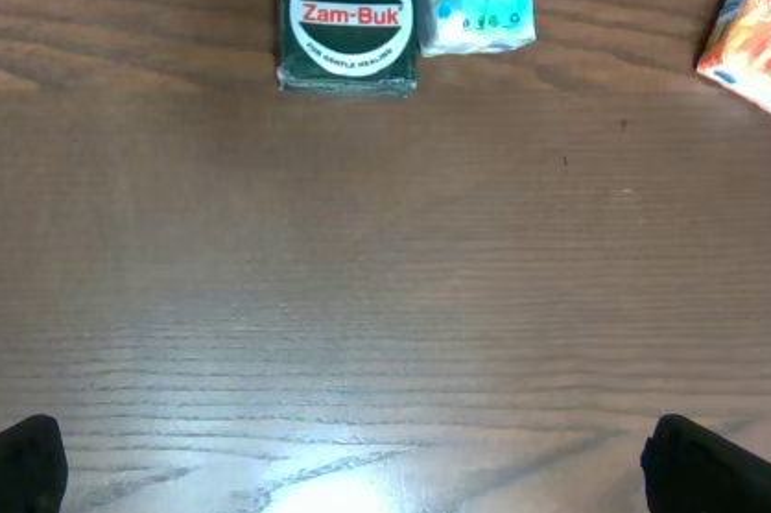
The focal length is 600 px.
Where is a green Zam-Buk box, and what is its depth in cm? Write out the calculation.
Pixel: (349, 28)
Edges: (282, 19), (412, 21)
Apparent span = √((412 - 282)² + (21 - 19)²) = 130 px
Physical span ≈ 5.9 cm
Depth = focal length × physical span / apparent span = 600 × 5.9 / 130 = 27.2 cm
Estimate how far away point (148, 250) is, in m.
0.285
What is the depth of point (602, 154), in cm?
31.2
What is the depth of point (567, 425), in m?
0.314
